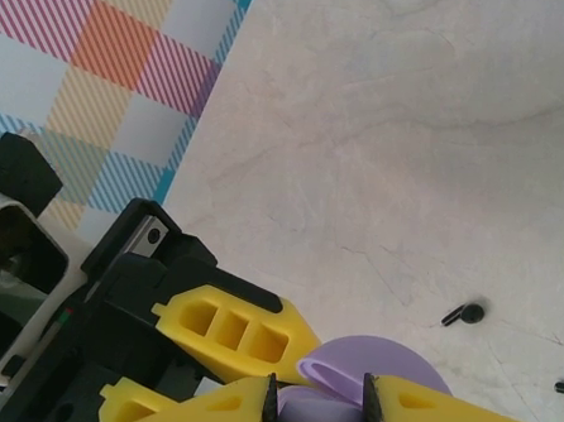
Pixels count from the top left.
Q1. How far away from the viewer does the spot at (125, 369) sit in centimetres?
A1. 17.0 centimeters.

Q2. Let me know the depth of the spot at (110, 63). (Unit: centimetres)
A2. 65.9 centimeters.

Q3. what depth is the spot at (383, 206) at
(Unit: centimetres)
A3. 41.2 centimeters.

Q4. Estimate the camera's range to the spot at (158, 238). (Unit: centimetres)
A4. 19.1 centimeters.

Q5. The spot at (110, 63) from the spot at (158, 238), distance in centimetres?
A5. 54.0 centimeters.

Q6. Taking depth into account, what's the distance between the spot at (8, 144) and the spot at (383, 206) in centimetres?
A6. 32.4 centimeters.

